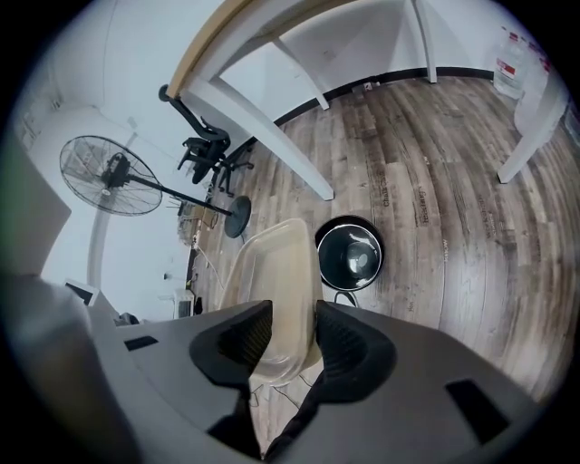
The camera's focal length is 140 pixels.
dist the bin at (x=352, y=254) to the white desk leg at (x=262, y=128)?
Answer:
24 inches
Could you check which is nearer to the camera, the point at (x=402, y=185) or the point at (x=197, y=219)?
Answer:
the point at (x=402, y=185)
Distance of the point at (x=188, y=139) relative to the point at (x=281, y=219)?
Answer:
67 inches
